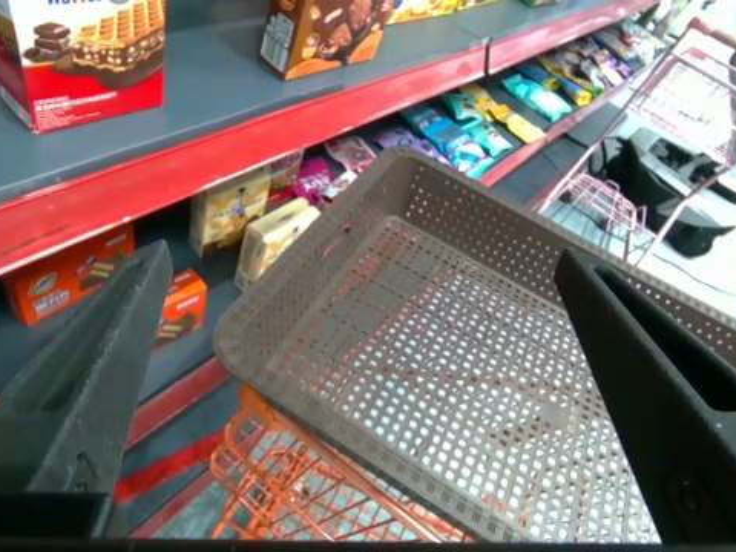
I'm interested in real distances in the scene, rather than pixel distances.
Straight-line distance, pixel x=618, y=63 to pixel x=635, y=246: 678 millimeters.
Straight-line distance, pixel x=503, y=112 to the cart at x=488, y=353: 1082 millimeters.
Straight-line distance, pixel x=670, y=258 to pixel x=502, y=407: 1924 millimeters.
